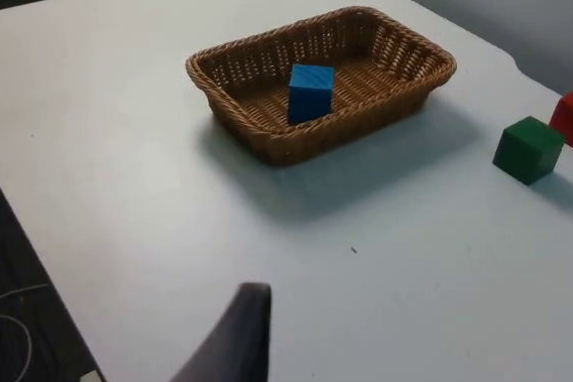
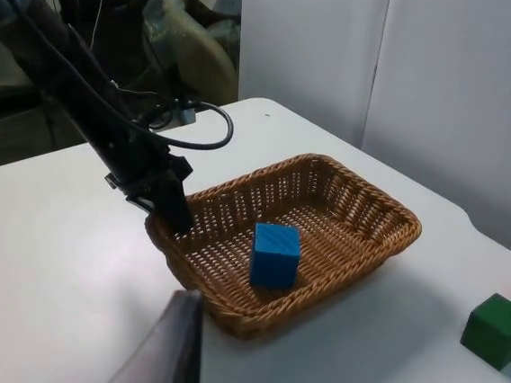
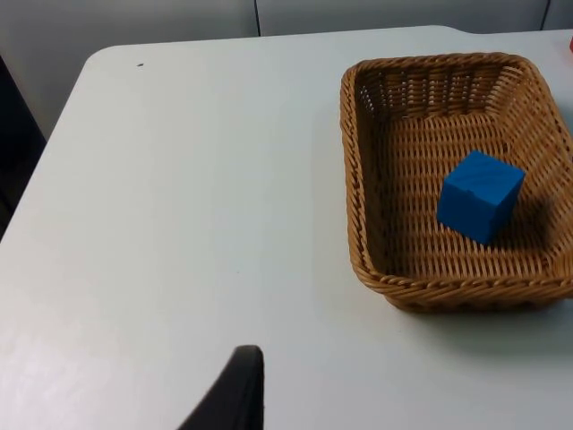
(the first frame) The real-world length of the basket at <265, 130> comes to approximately 29.8 centimeters.
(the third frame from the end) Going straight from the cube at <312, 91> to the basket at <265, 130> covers 9.8 centimeters.
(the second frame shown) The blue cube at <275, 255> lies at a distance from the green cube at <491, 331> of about 23.5 centimeters.
